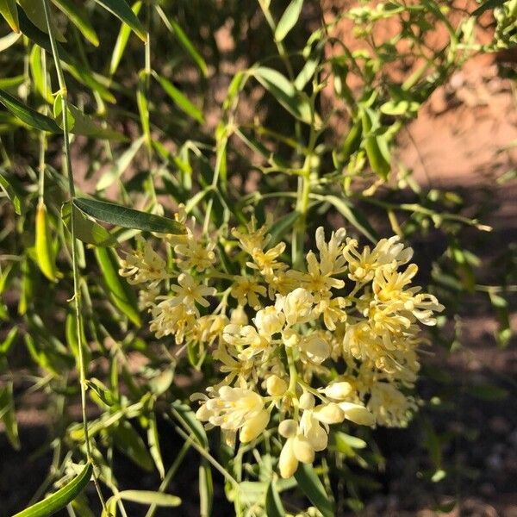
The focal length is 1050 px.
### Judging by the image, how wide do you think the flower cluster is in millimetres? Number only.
83

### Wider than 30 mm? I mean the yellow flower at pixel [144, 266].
nope

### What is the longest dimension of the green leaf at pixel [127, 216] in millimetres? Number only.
29

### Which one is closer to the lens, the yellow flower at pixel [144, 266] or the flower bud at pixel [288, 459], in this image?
flower bud

